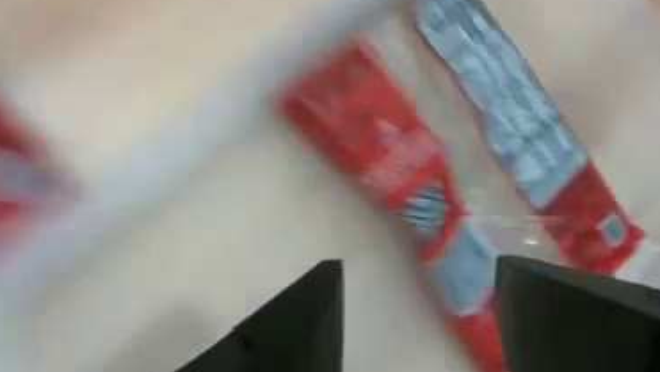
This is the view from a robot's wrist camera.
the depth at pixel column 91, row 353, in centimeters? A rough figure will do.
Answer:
20
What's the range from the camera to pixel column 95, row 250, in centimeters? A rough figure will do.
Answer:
21
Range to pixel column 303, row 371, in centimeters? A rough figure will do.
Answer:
7
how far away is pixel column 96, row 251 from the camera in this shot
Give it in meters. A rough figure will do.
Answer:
0.21
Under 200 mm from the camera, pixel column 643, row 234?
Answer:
No.
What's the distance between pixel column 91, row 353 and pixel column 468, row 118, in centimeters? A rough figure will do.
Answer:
18
